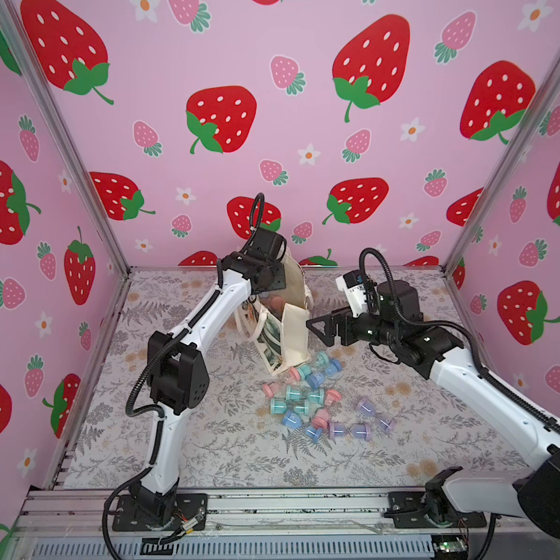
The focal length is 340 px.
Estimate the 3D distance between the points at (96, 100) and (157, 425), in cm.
78.3
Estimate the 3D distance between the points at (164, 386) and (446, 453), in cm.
70.3
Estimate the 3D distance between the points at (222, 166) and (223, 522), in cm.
90.2
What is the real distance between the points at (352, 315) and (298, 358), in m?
0.347
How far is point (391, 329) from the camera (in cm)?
63.7
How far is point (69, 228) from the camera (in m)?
0.987
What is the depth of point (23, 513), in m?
0.761
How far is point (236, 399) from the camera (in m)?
0.925
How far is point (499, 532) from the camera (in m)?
0.731
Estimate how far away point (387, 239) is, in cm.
118.4
